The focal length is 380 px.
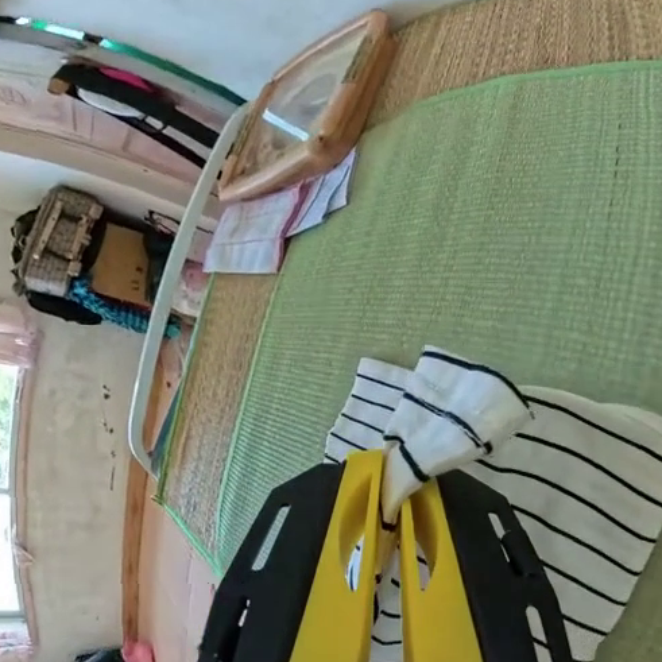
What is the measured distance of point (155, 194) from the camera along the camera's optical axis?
174.8cm

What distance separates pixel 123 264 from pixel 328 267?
6.098 ft

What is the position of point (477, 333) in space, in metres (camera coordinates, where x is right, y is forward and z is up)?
(0.129, 0.329, 0.002)

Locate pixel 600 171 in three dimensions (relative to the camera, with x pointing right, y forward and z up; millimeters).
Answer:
(223, 282, 161)

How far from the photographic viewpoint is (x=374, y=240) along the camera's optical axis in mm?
479

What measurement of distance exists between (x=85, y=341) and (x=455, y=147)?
2624 mm

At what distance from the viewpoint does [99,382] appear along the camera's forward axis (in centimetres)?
242.4

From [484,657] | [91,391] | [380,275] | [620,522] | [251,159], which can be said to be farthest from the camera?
[91,391]

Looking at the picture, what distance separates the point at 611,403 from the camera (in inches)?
8.42

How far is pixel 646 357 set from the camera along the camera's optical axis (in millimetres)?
214

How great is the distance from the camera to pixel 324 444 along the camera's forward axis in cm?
43.6

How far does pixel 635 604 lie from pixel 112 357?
9.447 feet

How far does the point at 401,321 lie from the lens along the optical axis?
40.5cm

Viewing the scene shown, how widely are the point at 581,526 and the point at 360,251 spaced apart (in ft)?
1.30

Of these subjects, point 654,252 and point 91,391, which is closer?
point 654,252

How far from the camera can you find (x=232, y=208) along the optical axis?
84.4cm

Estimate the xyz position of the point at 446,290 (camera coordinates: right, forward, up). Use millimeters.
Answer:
(111, 370, 43)

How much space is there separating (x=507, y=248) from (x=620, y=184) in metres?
0.12

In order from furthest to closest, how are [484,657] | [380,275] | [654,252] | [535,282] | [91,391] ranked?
[91,391] > [380,275] > [535,282] > [654,252] > [484,657]

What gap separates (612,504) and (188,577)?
7.834 ft

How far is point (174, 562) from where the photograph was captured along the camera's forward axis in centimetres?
203.8

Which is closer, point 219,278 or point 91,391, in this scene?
point 219,278

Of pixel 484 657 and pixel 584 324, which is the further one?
pixel 584 324
